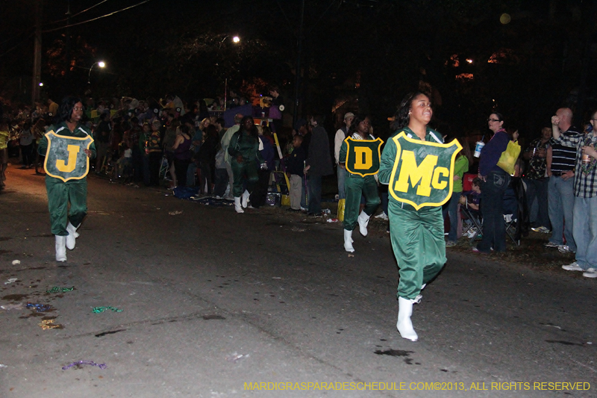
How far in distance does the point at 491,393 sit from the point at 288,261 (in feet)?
14.9

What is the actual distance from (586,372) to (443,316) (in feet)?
5.01

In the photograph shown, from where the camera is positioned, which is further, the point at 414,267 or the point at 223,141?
the point at 223,141

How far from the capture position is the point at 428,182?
17.5ft

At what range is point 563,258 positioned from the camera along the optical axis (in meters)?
9.39

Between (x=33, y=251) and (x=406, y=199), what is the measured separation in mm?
5660

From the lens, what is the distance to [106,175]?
73.8 ft

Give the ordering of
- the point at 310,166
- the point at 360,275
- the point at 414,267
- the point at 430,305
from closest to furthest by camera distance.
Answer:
1. the point at 414,267
2. the point at 430,305
3. the point at 360,275
4. the point at 310,166

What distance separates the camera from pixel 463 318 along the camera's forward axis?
20.3 feet

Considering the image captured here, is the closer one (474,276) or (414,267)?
(414,267)

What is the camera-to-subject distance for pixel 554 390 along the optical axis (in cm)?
449

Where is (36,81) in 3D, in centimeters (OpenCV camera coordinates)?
(-1310, -585, 3262)

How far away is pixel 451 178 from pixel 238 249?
463 centimetres

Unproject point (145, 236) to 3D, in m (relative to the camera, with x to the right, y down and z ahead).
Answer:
(-2.40, 0.59, 10.26)

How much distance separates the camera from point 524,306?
680 cm

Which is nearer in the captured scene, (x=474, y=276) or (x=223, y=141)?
(x=474, y=276)

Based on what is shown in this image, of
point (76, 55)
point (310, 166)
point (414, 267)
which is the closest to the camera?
point (414, 267)

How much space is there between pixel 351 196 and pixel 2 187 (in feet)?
36.3

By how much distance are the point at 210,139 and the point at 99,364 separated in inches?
465

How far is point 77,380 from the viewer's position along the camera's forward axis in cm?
439

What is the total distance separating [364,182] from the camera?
9.23m

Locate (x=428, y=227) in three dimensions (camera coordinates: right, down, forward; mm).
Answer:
(1085, 236, 5441)

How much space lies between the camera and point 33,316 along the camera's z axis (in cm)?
581
